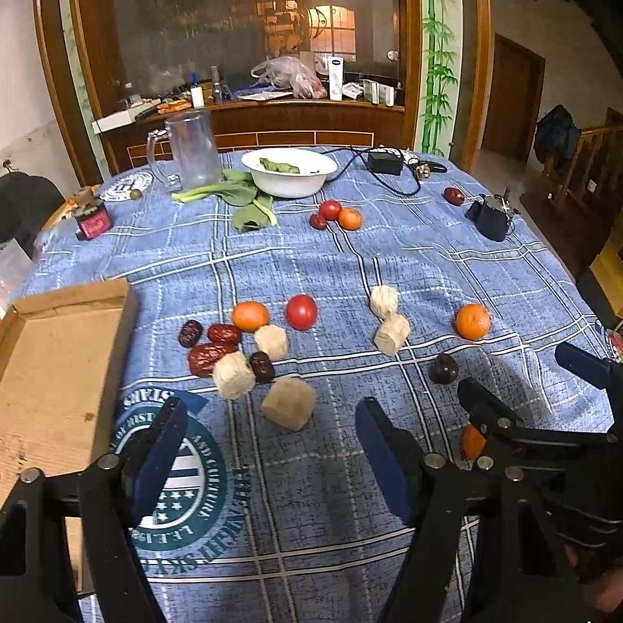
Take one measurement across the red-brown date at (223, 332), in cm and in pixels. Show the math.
Physical size ≈ 3.0 cm
Opposite edges: (207, 332), (241, 334)
Size in pixels = sqrt((241 - 207)^2 + (334 - 332)^2) = 34 px
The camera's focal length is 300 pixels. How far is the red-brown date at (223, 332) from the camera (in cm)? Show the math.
Distance from the camera = focal length * physical size / size in pixels = 300 * 3.0 / 34 = 26.5 cm
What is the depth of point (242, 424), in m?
0.218
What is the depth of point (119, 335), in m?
0.249
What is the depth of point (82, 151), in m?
1.049
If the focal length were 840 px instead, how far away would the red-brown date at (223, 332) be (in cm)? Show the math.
Distance from the camera = focal length * physical size / size in pixels = 840 * 3.0 / 34 = 74.1 cm
